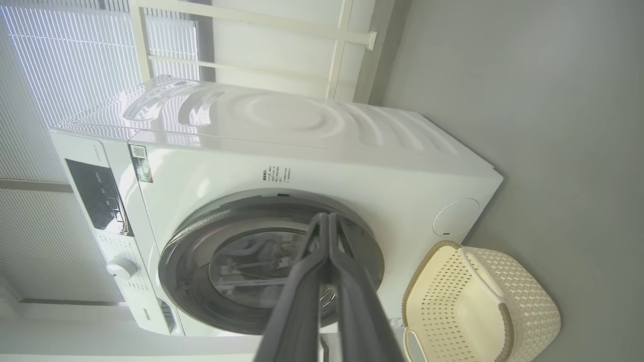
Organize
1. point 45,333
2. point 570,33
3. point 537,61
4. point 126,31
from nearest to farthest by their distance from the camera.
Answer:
point 570,33 → point 537,61 → point 126,31 → point 45,333

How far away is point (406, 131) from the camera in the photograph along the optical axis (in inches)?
25.84

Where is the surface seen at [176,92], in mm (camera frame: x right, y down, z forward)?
(-341, -261, 587)

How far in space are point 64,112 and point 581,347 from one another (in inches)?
82.80

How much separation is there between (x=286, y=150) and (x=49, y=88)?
1.61m

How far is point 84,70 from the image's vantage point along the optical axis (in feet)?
3.88

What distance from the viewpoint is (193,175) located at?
41.2 centimetres

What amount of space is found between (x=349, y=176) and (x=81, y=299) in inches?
110.47

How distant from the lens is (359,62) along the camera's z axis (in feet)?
4.04

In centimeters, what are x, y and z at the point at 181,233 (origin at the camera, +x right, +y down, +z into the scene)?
(-24.1, 5.6, 43.3)

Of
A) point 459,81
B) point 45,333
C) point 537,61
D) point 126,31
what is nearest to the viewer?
point 537,61

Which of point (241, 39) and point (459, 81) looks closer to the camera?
point (459, 81)

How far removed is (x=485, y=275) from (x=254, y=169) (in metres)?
0.43

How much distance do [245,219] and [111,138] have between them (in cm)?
23.5

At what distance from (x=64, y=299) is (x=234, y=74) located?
2460 mm

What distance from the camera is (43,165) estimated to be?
1.42 m

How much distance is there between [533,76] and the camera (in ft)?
1.52

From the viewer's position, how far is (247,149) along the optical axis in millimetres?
411

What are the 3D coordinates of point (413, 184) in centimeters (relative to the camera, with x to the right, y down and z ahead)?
(18.2, -3.3, 47.2)

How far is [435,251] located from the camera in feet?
1.71

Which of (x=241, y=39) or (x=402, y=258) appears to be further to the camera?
(x=241, y=39)

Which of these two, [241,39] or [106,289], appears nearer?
[241,39]

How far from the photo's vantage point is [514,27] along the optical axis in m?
0.51
